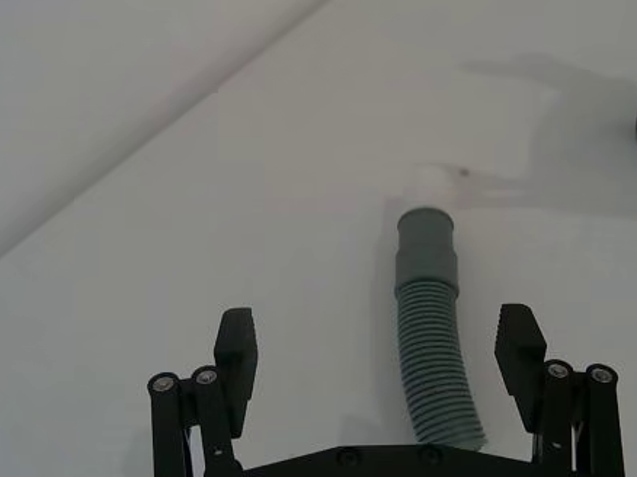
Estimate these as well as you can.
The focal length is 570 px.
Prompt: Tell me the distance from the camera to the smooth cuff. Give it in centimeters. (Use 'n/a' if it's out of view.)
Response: 23.8

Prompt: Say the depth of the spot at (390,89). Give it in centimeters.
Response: 34.7

